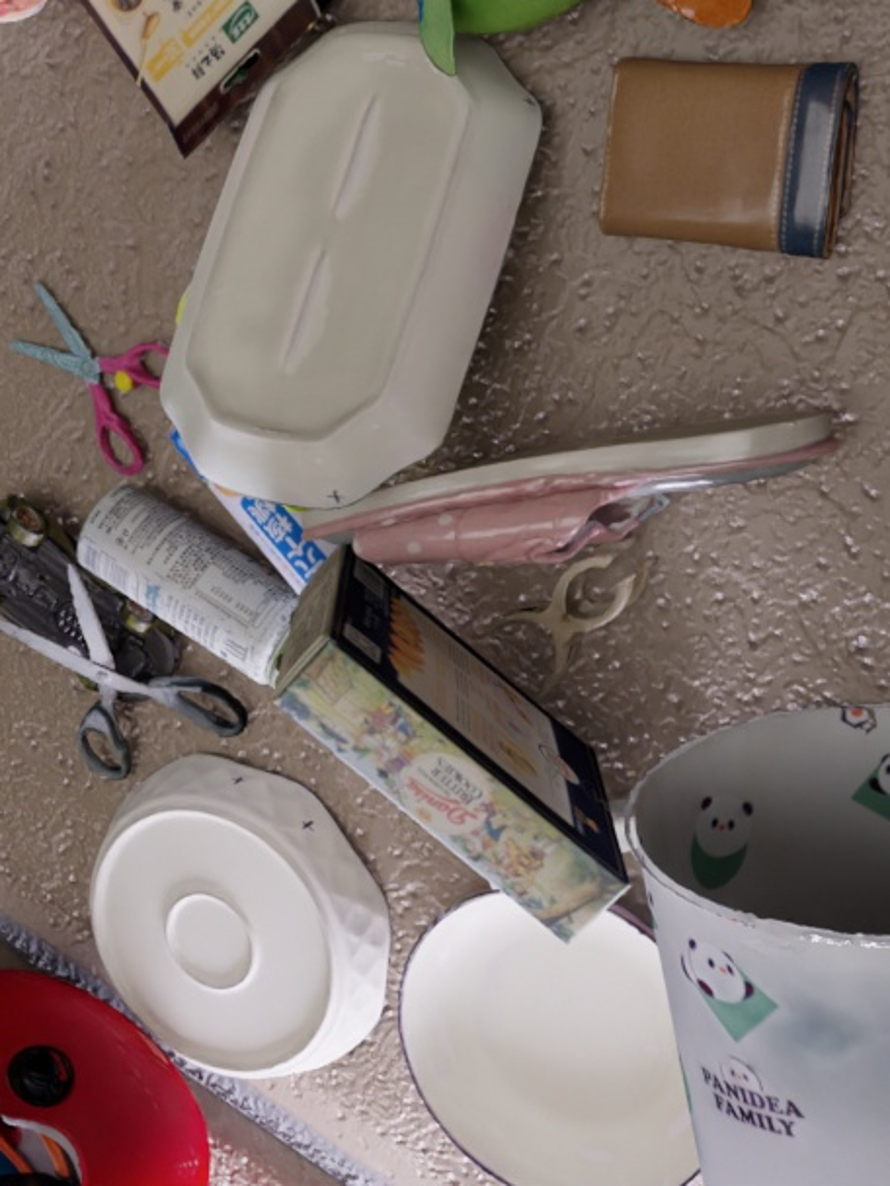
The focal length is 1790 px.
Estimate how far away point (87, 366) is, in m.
1.062
